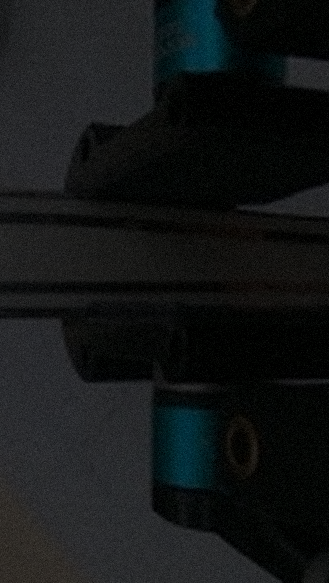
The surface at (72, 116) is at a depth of 0.219 m.
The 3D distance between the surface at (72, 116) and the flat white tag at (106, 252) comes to 0.140 m.
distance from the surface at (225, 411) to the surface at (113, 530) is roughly 0.173 m
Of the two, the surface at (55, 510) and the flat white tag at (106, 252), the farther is the surface at (55, 510).
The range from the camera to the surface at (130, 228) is 0.090 m.
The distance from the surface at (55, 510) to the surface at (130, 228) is 0.170 m.
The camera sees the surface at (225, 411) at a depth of 0.073 m.
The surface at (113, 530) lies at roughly 0.231 m from the camera.
